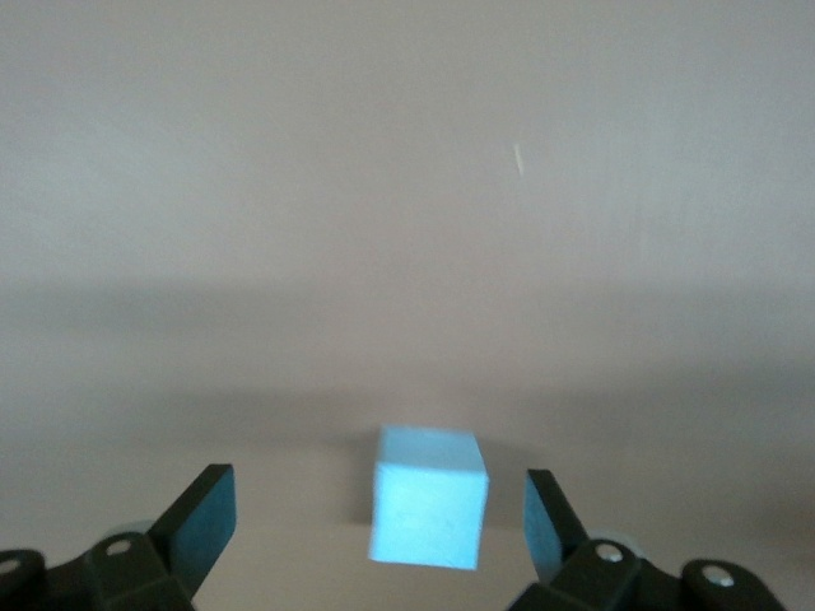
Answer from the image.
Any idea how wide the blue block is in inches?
2.5 in
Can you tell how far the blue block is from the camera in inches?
10.8 in
